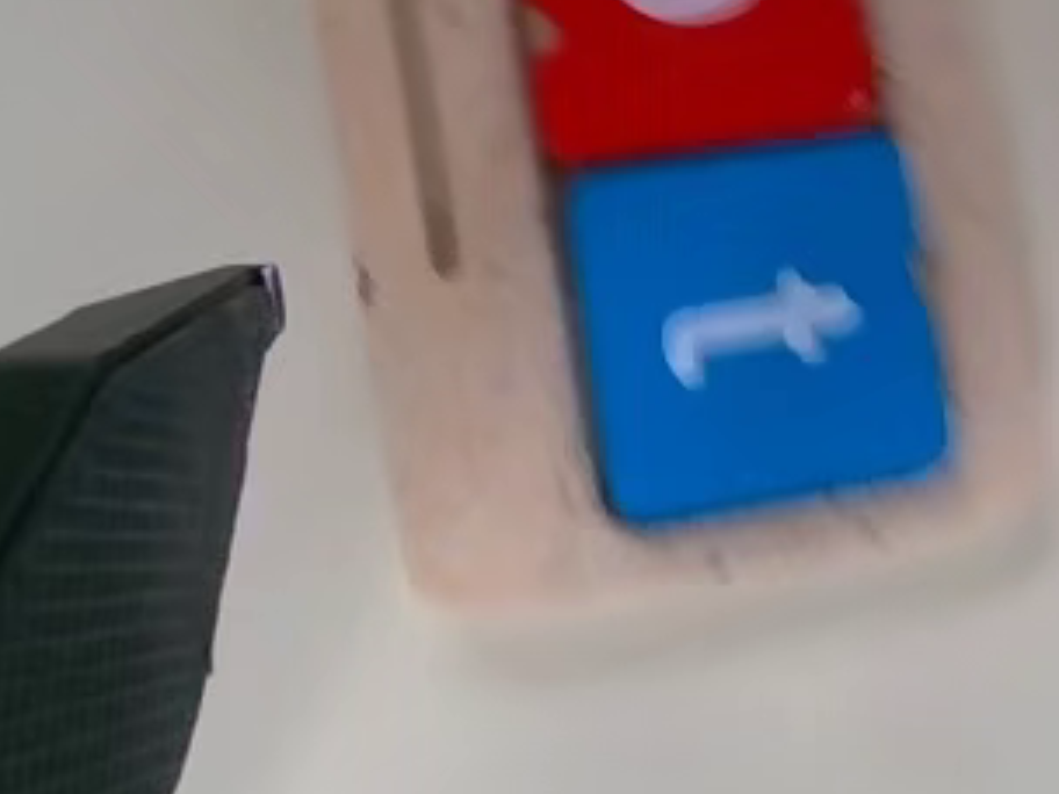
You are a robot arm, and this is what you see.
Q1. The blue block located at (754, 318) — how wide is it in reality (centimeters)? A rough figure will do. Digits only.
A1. 3

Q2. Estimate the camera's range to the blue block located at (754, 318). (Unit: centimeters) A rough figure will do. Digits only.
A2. 12

